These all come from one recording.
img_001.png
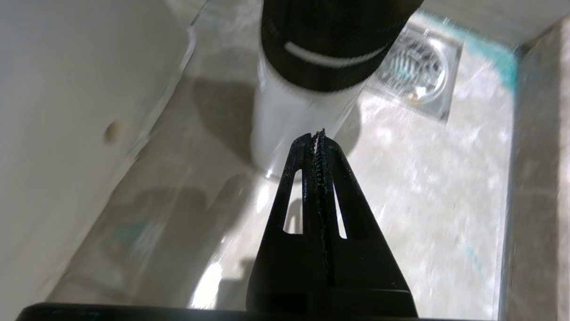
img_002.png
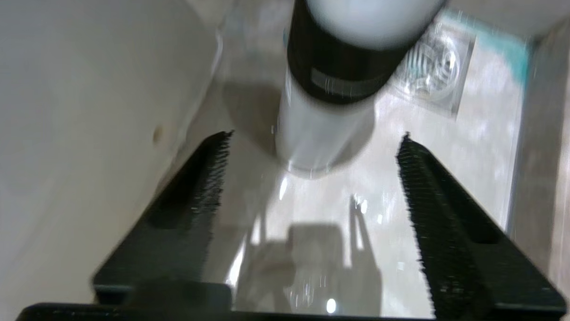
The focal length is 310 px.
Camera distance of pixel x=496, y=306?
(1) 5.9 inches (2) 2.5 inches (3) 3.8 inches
(2)
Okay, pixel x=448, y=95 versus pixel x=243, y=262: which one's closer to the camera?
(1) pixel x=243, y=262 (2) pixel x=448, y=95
(1)
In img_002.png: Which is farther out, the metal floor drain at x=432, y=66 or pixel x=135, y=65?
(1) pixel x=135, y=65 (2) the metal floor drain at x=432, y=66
(2)
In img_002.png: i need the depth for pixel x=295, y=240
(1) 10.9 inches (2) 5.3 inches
(1)
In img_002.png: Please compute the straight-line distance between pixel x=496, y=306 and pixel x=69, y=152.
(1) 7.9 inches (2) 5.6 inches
(1)
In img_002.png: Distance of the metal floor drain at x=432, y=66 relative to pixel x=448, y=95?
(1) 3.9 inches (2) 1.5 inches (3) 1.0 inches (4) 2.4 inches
(2)
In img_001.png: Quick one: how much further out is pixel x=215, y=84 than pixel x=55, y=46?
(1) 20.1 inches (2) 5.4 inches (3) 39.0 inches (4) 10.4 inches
(2)
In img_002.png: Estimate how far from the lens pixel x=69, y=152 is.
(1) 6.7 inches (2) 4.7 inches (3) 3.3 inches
(1)
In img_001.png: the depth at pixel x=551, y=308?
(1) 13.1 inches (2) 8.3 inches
(2)
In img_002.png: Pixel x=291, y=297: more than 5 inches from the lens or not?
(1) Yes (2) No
(1)
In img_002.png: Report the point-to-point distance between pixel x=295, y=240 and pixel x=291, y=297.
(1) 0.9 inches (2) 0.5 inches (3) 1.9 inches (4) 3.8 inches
(3)
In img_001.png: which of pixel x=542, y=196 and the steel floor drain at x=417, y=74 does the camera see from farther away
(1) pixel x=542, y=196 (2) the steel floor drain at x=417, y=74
(2)
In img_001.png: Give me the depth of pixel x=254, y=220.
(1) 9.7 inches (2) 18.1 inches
(1)
